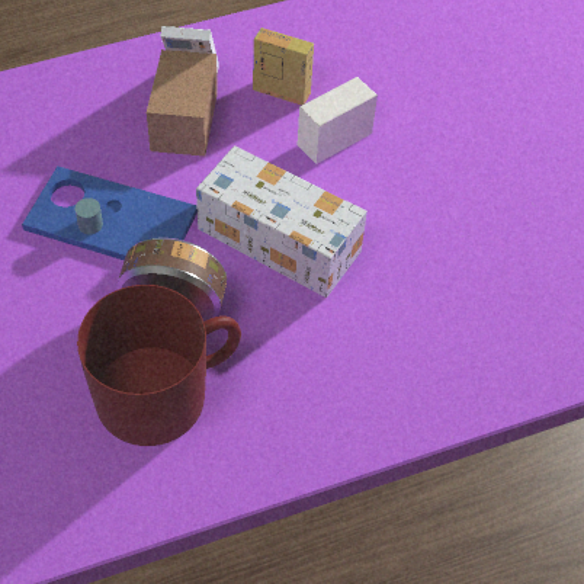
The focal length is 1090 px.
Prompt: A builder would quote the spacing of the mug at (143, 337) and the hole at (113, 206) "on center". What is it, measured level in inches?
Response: 7.5

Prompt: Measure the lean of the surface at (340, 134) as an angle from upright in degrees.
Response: 0

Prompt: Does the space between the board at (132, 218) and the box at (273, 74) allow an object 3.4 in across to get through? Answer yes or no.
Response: Yes

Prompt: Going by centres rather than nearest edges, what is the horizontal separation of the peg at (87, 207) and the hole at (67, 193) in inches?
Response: 1.7

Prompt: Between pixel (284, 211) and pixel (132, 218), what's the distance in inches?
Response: 5.7

